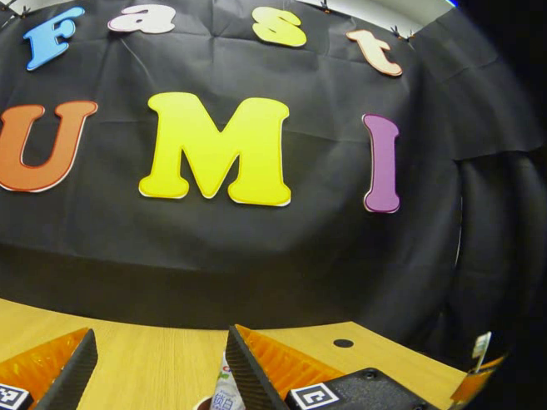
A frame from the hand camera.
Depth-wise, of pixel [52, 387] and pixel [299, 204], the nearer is pixel [52, 387].
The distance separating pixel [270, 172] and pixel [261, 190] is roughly 0.056 m.
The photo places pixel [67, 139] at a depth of 0.465 m.
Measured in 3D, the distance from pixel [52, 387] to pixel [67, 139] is 0.627 m.
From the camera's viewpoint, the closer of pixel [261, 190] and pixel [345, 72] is pixel [261, 190].
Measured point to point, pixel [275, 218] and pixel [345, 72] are 0.633 m apart.
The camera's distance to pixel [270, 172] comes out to 0.636 m.
